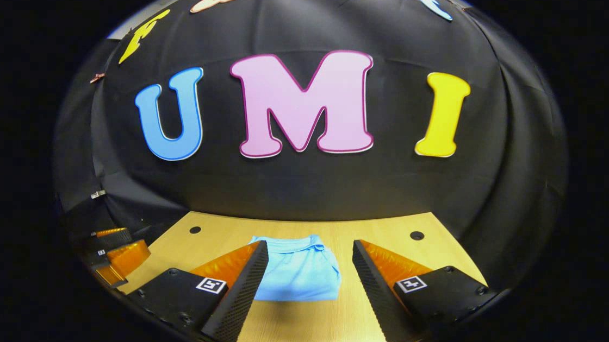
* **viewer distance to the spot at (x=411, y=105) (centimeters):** 38.1
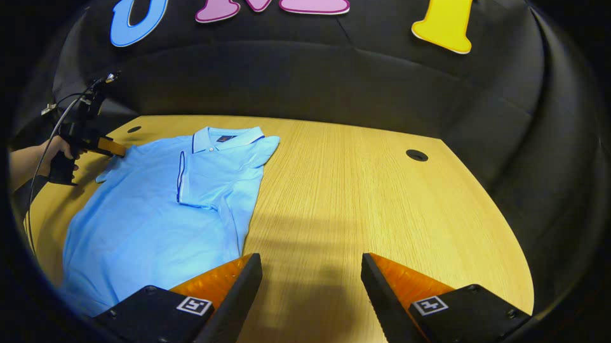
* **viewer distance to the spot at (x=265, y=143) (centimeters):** 41.5
